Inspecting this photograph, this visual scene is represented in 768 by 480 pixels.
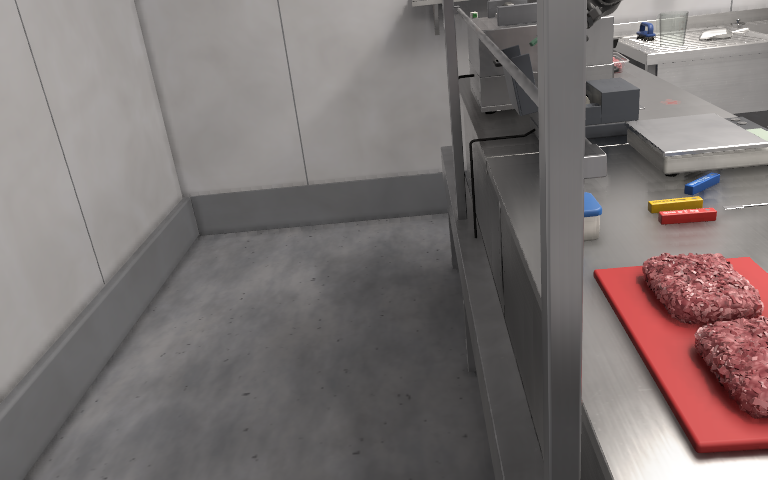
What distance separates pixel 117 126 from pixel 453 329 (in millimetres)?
1832

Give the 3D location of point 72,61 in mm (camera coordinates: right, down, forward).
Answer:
(-1299, -745, 2744)

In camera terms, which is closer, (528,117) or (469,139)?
(528,117)

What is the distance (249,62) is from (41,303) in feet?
5.663

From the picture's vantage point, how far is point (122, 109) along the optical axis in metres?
3.169

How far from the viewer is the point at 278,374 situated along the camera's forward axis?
251.3 cm

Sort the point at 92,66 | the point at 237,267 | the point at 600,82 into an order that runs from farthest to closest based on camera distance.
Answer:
the point at 237,267 → the point at 92,66 → the point at 600,82

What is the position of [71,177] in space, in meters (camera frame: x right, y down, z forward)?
(-1.261, -0.252, 2.653)

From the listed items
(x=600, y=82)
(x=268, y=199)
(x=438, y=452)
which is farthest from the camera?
(x=268, y=199)

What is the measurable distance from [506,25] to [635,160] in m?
0.735

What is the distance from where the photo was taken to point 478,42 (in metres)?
2.067

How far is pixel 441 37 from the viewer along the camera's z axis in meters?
3.446

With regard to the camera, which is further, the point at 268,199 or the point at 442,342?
the point at 268,199

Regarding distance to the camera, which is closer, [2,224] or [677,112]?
[677,112]

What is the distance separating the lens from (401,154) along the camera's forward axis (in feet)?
12.165

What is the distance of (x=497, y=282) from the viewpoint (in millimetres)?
2048

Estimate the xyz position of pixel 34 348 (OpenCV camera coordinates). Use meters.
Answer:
(-1.228, 0.381, 2.312)

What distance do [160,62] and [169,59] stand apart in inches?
2.10

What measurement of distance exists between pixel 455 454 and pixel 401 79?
2.157m

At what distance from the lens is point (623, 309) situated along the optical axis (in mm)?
956

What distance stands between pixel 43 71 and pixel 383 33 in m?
1.656

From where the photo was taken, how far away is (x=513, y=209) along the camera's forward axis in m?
1.392

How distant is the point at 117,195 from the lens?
303.8 cm
